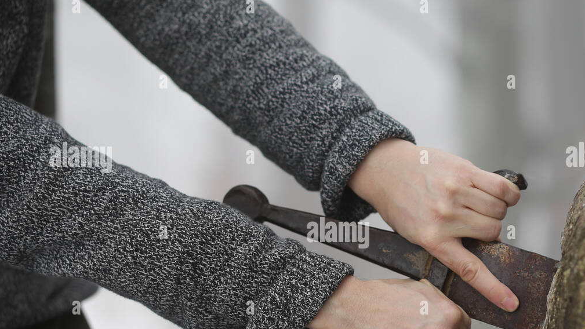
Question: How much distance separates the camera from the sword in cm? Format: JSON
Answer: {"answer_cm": 78}

